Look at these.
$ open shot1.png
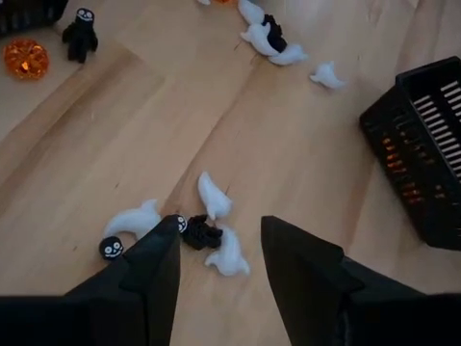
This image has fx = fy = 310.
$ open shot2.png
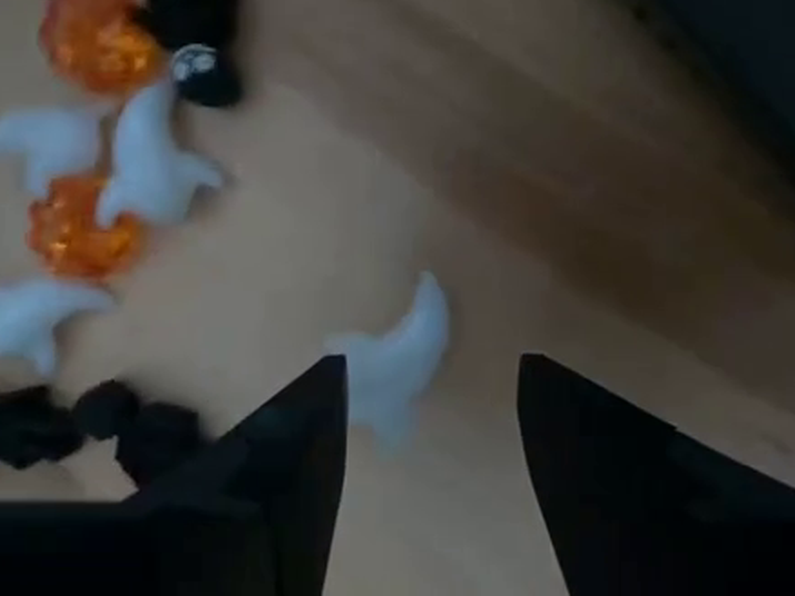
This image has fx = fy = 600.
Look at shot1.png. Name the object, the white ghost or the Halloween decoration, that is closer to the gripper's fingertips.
the white ghost
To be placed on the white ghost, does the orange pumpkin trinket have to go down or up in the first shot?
down
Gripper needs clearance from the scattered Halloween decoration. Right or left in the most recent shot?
right
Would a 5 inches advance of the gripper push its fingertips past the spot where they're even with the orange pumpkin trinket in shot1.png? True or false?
true
